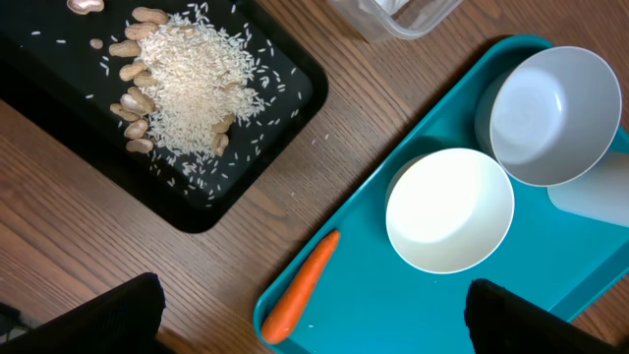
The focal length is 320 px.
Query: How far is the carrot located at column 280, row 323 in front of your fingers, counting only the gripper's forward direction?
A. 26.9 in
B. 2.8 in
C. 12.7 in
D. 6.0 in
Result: D
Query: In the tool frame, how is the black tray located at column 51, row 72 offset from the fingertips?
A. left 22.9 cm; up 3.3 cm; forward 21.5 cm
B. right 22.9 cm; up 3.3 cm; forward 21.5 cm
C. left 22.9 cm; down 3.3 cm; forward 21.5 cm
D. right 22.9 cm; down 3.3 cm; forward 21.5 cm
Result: A
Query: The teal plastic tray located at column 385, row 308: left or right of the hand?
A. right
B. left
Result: A
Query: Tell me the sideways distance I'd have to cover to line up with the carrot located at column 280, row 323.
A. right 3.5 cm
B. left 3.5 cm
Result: B
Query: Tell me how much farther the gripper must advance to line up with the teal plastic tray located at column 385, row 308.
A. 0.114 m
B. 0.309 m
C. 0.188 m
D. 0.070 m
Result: C
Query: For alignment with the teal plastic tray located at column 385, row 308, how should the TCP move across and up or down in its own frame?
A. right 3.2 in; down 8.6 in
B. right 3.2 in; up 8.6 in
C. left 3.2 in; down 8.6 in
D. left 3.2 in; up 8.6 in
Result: A
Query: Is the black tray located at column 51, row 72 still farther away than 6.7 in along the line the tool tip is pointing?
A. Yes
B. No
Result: A
